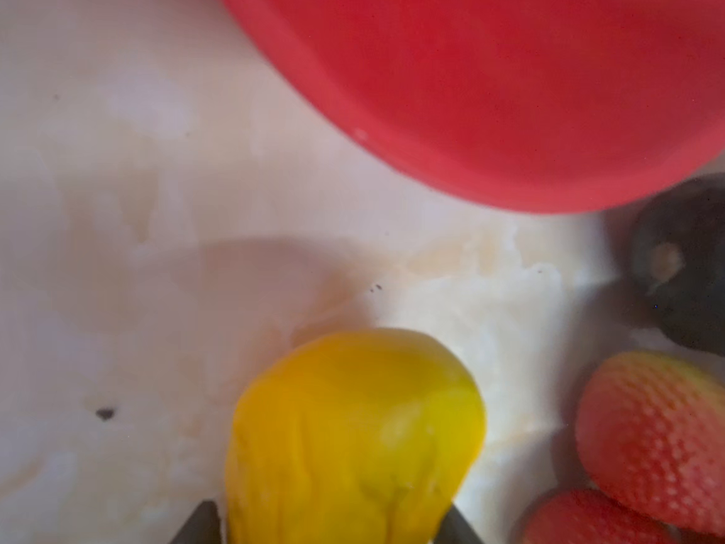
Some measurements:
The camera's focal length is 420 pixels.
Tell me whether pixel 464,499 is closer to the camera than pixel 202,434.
No

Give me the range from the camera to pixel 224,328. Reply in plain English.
Somewhere near 3.7 inches.

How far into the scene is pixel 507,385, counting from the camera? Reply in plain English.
Estimated at 4.8 inches.

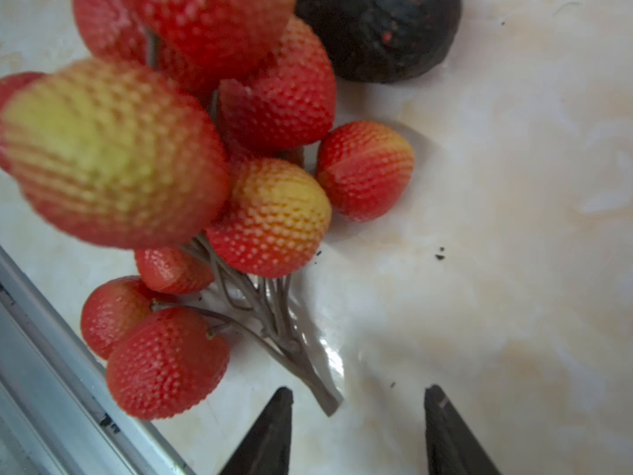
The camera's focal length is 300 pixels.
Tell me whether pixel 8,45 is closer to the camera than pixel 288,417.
No

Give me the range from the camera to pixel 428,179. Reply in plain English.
Somewhere near 4.9 inches.

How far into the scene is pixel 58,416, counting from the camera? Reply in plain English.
Estimated at 7.2 inches.

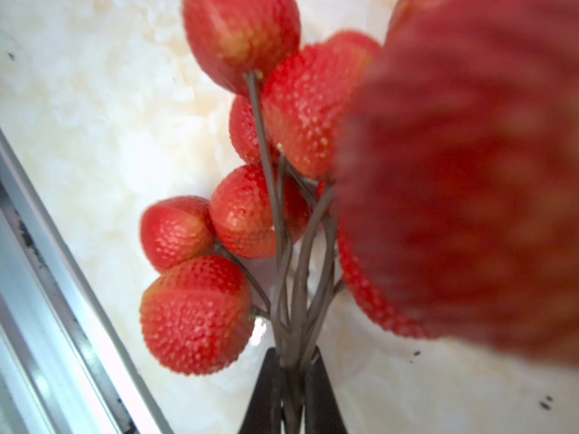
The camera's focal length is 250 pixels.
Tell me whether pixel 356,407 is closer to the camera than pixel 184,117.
Yes

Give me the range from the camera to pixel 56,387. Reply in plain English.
Somewhere near 5.2 inches.

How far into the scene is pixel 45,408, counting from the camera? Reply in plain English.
Estimated at 5.2 inches.

